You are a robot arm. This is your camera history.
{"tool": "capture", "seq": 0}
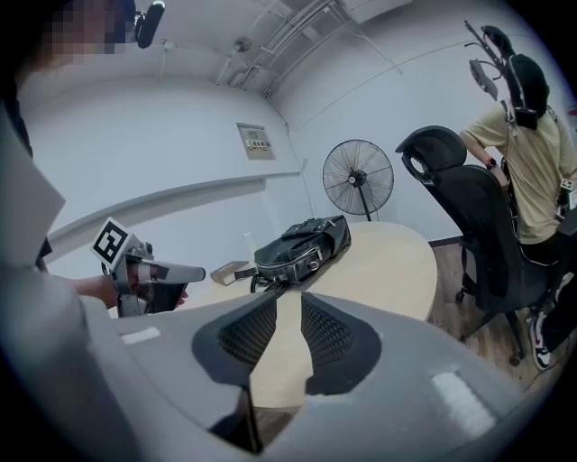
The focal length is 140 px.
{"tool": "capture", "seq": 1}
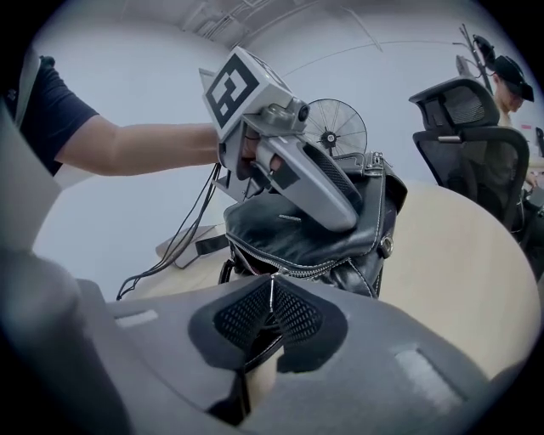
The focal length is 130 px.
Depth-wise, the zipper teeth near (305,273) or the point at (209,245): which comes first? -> zipper teeth near (305,273)
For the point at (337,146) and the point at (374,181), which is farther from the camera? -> point at (337,146)
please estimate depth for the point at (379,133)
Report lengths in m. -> 0.98
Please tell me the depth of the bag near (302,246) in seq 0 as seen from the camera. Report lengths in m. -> 0.36
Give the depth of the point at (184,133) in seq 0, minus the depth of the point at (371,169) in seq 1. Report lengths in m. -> 0.76
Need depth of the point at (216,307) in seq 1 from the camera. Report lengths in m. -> 0.05
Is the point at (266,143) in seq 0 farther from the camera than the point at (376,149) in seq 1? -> yes
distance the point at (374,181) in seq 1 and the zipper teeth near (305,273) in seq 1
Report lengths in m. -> 0.15
